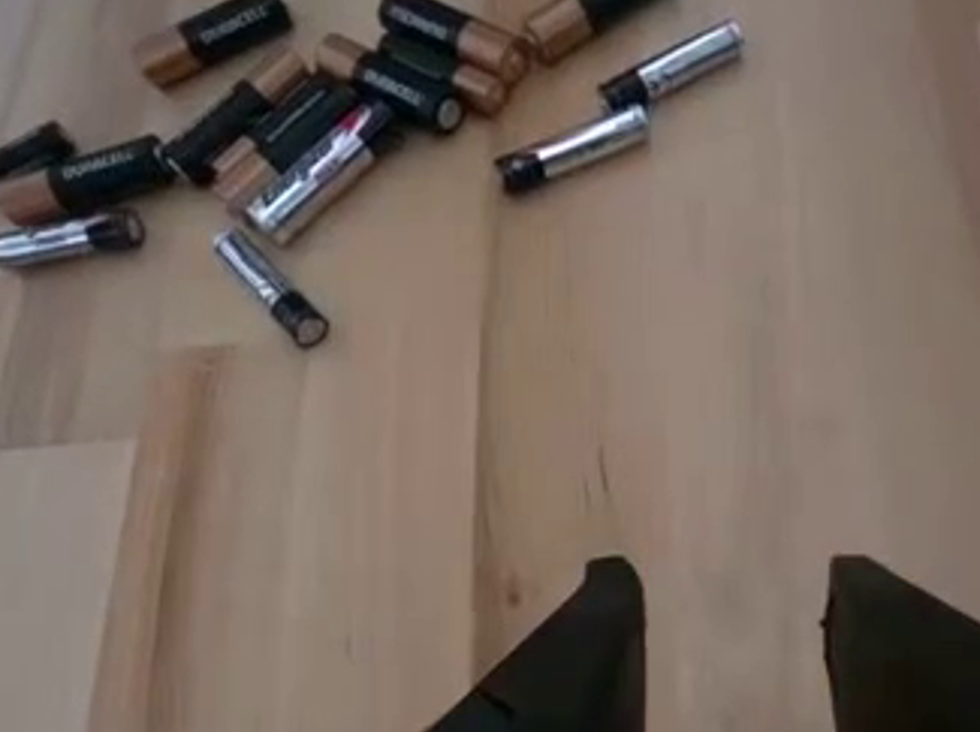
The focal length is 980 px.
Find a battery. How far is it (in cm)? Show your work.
Position in the image: (667, 70)
Edge pixels: (604, 103), (739, 36)
Apparent span = sqrt((739 - 604)**2 + (103 - 36)**2) = 151 px
Physical span ~ 4.2 cm
Distance from the camera = focal length * physical span / apparent span = 980 * 4.2 / 151 = 27.3 cm
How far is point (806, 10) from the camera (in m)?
0.280
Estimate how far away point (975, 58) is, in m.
0.264
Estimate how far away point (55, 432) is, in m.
0.259
